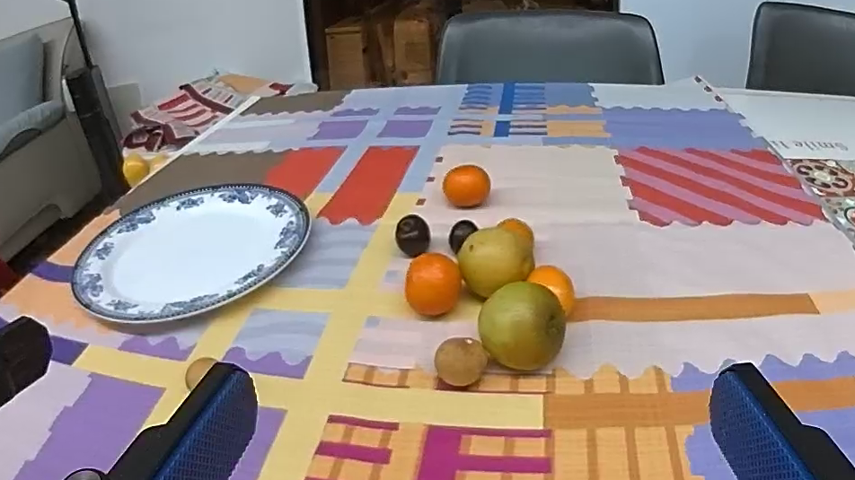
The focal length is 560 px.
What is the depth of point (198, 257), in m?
0.411
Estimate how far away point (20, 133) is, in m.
1.451
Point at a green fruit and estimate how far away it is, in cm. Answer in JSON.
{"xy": [522, 319], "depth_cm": 28.4}
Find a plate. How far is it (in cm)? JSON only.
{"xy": [193, 250], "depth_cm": 42.0}
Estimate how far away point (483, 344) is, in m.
0.298
